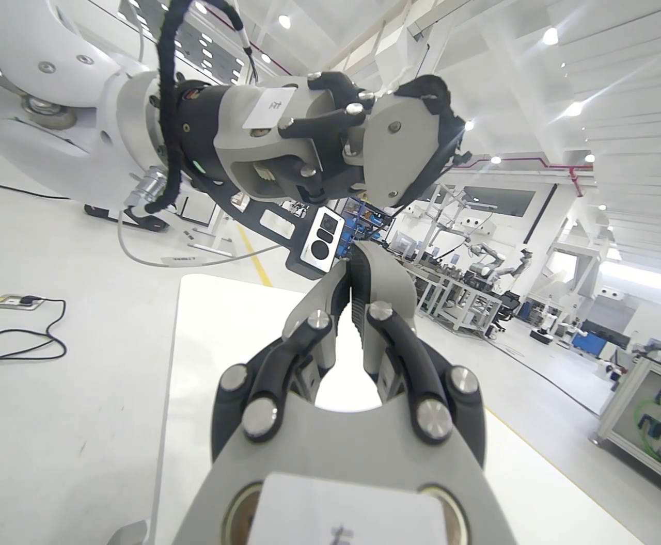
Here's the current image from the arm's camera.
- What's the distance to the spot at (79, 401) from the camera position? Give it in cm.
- Close to 81.5 cm.
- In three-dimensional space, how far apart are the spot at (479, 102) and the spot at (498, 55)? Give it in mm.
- About 1274 mm apart.
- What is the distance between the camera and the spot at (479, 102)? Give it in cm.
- It's 495.0 cm away.
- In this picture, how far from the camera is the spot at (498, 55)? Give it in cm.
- 373.9 cm from the camera.
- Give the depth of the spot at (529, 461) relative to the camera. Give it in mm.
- Roughly 394 mm from the viewpoint.
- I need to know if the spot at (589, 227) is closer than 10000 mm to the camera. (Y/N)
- Y
